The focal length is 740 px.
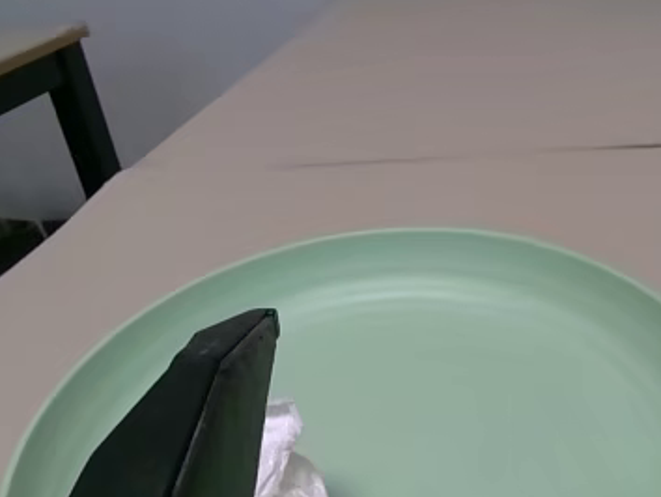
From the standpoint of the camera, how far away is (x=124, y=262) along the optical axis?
38.4cm

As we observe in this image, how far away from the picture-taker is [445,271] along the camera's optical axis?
0.27 metres

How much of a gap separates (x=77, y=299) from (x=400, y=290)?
16.6cm

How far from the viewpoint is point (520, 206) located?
360mm

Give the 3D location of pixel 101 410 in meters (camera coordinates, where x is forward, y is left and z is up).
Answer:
(0.231, 0.069, -0.049)

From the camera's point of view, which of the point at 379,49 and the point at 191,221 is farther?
the point at 379,49

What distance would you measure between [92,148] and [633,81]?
908 mm

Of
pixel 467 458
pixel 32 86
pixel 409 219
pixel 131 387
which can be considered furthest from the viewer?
pixel 32 86

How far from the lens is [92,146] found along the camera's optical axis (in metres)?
1.19

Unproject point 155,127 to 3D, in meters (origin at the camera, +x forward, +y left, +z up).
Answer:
(1.634, 0.374, 0.261)

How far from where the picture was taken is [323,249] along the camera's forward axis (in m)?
0.29

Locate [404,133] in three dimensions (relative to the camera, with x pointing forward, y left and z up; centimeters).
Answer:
(48.5, -4.9, 7.6)

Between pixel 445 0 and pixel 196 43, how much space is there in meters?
0.74

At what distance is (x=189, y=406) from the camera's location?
89mm

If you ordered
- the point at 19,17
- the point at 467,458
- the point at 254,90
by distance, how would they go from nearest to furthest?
the point at 467,458 < the point at 254,90 < the point at 19,17

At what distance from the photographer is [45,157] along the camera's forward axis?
1882 mm

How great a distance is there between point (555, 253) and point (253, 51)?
129.9 cm

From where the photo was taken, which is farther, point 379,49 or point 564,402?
point 379,49

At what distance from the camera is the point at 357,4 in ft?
3.14

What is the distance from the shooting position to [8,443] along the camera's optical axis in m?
0.27

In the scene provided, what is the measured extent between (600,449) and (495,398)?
0.125ft

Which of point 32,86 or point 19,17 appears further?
point 19,17

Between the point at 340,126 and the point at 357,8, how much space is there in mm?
479
